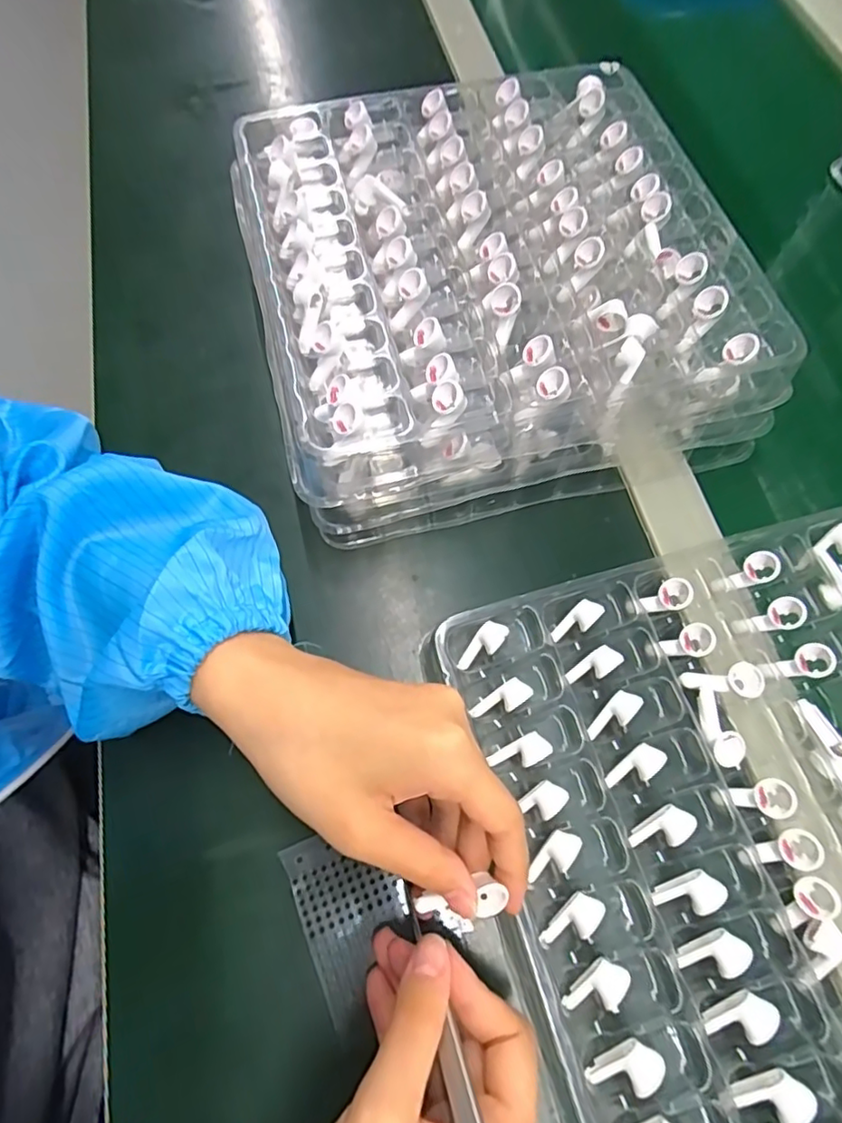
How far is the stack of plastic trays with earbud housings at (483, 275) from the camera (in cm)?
34.8
